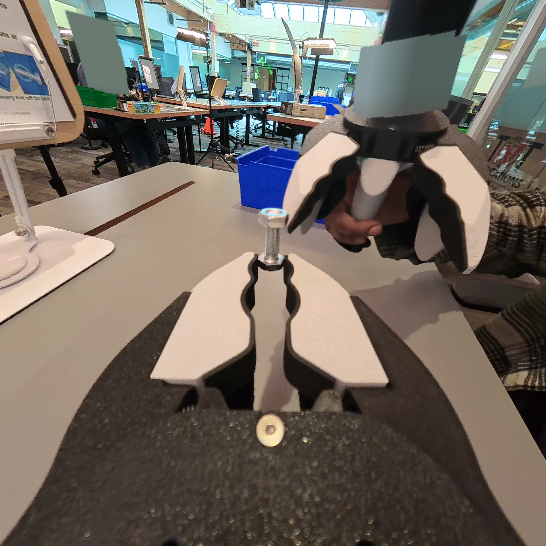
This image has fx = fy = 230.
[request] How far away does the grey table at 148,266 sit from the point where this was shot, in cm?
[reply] 33.4 centimeters
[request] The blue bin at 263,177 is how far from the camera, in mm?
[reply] 478 millimeters
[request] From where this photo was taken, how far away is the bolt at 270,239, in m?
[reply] 0.116 meters
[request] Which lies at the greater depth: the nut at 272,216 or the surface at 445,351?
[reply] The surface at 445,351
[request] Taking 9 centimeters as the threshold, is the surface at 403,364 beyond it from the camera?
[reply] No
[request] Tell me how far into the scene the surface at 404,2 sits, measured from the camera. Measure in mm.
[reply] 131 millimeters
